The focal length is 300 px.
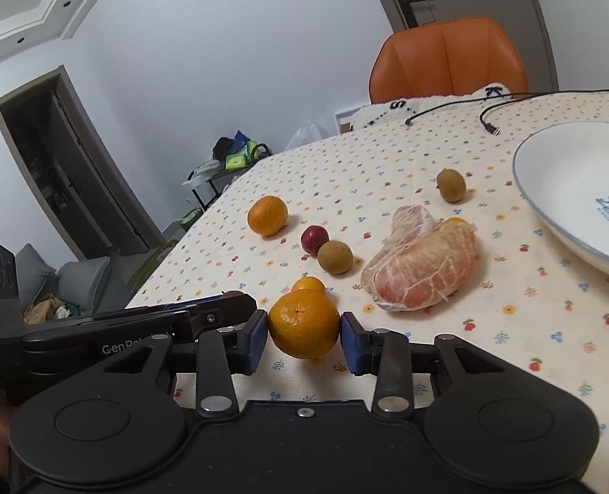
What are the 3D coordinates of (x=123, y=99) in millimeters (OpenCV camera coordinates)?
(-1492, -1214, 1944)

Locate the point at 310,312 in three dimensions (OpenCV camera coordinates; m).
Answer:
(0.003, 0.028, 0.128)

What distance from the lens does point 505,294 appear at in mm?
147

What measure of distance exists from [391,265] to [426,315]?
37 mm

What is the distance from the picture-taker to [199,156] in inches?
84.36

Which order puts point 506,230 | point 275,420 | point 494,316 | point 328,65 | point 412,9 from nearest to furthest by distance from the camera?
point 275,420 < point 494,316 < point 506,230 < point 412,9 < point 328,65

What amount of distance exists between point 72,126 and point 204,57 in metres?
1.560

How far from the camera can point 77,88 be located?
6.393 ft

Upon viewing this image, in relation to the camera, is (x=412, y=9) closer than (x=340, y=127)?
Yes

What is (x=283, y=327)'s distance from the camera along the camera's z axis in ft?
0.416

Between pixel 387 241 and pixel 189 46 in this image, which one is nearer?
pixel 387 241

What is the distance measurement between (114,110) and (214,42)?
119.0 cm

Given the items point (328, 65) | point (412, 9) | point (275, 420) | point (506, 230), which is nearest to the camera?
point (275, 420)

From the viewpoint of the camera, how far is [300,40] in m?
1.416

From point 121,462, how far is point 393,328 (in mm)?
158

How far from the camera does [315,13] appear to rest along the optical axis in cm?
128.6

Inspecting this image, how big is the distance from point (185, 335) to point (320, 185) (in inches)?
11.16

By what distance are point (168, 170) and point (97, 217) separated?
121.3cm

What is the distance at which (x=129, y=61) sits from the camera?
1.708m

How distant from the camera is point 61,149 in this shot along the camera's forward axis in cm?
221.8

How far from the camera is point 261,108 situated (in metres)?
1.768

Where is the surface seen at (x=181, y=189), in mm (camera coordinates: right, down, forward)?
(-1056, -490, 2417)

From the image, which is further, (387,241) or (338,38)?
(338,38)
